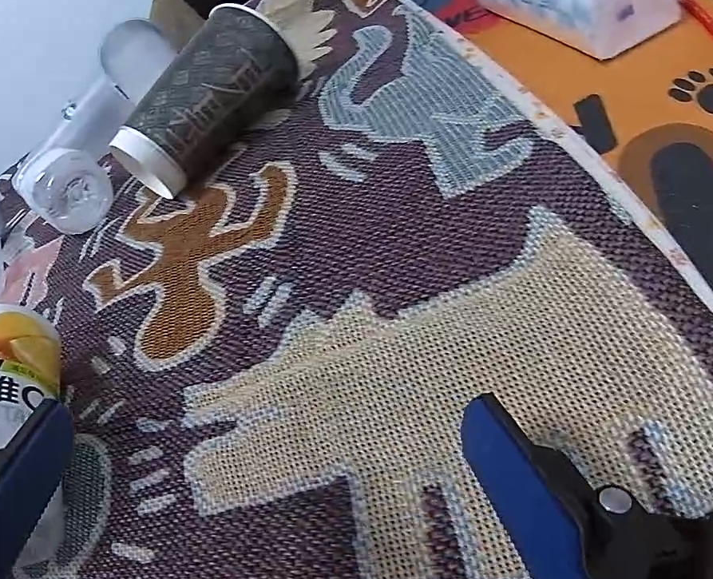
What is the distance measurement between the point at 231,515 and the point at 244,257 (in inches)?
5.47

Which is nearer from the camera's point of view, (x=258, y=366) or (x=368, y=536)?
(x=368, y=536)

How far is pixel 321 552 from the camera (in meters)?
0.15

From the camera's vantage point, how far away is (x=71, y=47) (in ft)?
4.76

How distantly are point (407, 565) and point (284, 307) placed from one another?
12.8cm

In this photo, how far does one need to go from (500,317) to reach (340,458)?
7.5 cm

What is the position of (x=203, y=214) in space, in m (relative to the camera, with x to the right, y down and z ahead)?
(-0.098, -0.048, 0.302)

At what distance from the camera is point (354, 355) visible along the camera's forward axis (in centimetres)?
18.9

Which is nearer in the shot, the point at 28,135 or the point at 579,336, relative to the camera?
the point at 579,336

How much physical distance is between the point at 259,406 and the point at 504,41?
288 mm

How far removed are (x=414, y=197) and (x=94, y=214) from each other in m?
0.27

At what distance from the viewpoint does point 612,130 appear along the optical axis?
0.713ft

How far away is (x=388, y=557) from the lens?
0.14 meters

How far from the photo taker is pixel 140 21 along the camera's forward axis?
0.46 meters

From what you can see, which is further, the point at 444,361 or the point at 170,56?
the point at 170,56

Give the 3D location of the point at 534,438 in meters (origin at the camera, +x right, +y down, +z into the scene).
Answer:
(0.057, 0.047, 0.143)

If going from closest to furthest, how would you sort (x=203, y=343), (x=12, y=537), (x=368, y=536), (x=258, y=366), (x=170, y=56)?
1. (x=12, y=537)
2. (x=368, y=536)
3. (x=258, y=366)
4. (x=203, y=343)
5. (x=170, y=56)

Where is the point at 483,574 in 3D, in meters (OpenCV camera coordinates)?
(0.041, 0.083, 0.124)

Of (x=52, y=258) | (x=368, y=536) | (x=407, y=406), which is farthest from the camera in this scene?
(x=52, y=258)

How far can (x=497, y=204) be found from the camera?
208mm

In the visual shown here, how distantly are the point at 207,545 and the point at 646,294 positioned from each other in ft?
0.59

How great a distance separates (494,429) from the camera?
0.11 meters

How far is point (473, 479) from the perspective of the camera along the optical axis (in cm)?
14.4
